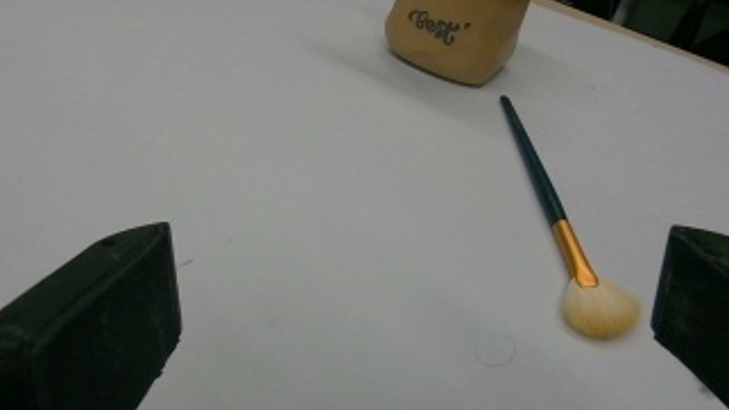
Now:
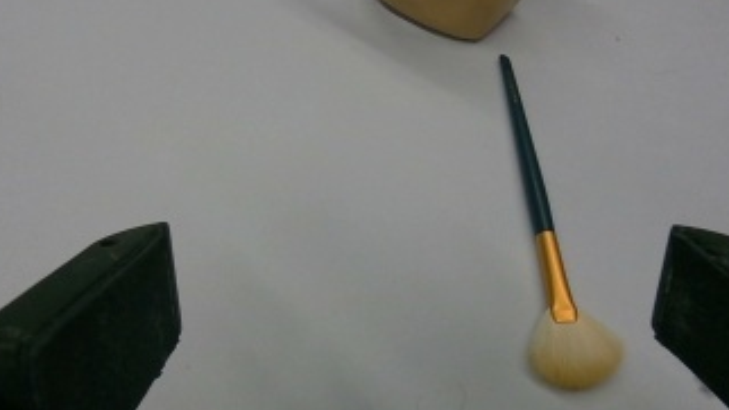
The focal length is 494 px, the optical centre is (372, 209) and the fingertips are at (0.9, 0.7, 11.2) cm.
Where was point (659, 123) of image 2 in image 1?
[638, 147]
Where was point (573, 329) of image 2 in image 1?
[597, 291]
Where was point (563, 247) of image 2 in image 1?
[576, 232]
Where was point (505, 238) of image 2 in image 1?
[526, 229]
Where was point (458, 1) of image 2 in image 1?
[466, 51]
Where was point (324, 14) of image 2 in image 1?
[349, 64]
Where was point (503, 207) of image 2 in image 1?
[521, 205]
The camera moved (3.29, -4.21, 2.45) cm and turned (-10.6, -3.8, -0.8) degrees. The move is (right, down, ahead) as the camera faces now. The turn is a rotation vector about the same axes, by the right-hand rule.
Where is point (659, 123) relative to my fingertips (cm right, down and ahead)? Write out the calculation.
In image 1: (638, 147)
Lens distortion: small
Corrected for the turn = (638, 147) rotated by (10.6, 3.8, 0.8) degrees = (696, 51)
Parallax in y = 51 - 123 = -72 px
Pixels from centre = 51 - 209 = -158 px
Depth = (focal length * move down - pixels from centre * move ahead) / parallax = (494 * (-4.21) - (-158) * 2.45) / (-72) = (-2079.74 - (-387.1)) / (-72) = -1692.64 / (-72) = 23.5 cm
Right of the camera = (x - centre x) * depth / focal length = (659 - 372) * 23.5 / 494 = 13.7 cm
Down from the camera = (y - centre y) * depth / focal length = (123 - 209) * 23.5 / 494 = -4.1 cm
From the fingertips = (right, down, depth) - fingertips = (13.7, -4.1, 23.5) - (0.9, 0.7, 11.2) = (12.8, -4.8, 12.3) cm
Between the fingers? no
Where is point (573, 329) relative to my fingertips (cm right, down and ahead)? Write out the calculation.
In image 1: (597, 291)
Lens distortion: small
Corrected for the turn = (597, 291) rotated by (10.6, 3.8, 0.8) degrees = (634, 203)
Parallax in y = 203 - 329 = -126 px
Pixels from centre = 203 - 209 = -6 px
Depth = (focal length * move down - pixels from centre * move ahead) / parallax = (494 * (-4.21) - (-6) * 2.45) / (-126) = (-2079.74 - (-14.7)) / (-126) = -2065.04 / (-126) = 16.4 cm
Right of the camera = (x - centre x) * depth / focal length = (573 - 372) * 16.4 / 494 = 6.7 cm
Down from the camera = (y - centre y) * depth / focal length = (329 - 209) * 16.4 / 494 = 4.0 cm
From the fingertips = (right, down, depth) - fingertips = (6.7, 4.0, 16.4) - (0.9, 0.7, 11.2) = (5.8, 3.3, 5.2) cm
Between the fingers? no
